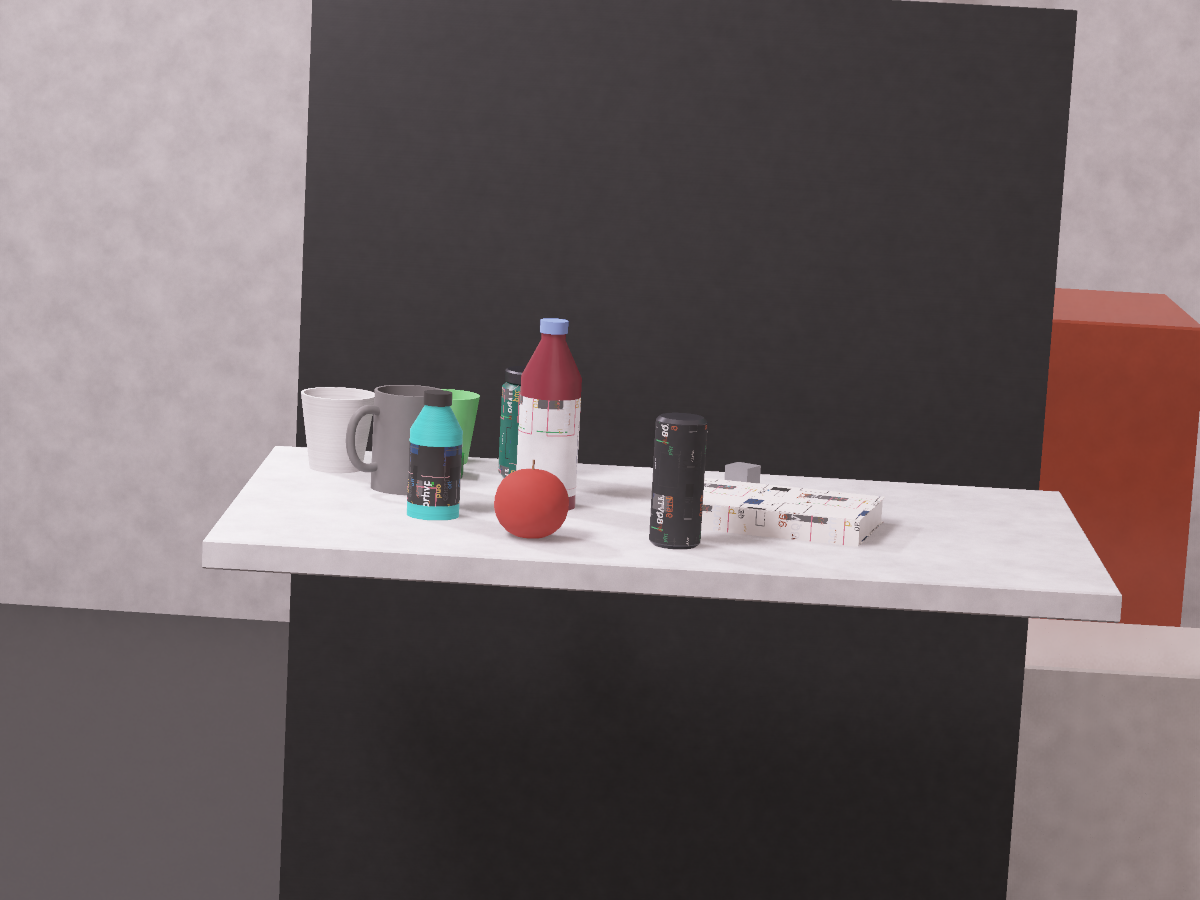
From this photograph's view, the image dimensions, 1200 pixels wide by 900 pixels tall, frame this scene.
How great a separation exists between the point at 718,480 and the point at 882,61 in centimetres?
68.4

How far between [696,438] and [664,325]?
0.736 m

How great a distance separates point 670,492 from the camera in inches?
124.60

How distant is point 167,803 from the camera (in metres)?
5.022

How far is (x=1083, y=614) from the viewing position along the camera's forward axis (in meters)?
3.089

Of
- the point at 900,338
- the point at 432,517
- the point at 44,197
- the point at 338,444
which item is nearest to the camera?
the point at 432,517

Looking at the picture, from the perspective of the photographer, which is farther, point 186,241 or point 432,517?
point 186,241

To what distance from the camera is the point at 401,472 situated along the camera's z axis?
337.6 centimetres

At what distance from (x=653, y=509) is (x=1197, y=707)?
1.395 m

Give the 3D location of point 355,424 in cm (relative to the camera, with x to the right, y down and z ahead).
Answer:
(-26.4, -2.8, 336.6)

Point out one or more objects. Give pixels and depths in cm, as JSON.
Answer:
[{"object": "cup", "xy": [333, 425], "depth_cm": 346.5}, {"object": "bottle", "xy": [551, 408], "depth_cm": 331.3}]

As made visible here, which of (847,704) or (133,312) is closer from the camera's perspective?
(847,704)

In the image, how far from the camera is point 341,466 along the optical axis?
11.422 ft

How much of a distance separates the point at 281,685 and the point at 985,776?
2.114 meters

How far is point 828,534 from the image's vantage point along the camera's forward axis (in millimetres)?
3247

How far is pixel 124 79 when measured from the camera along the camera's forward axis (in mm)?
6101

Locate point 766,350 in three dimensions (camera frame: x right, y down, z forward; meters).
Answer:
(0.208, -0.124, 3.882)

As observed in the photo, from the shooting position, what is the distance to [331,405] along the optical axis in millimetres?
3458
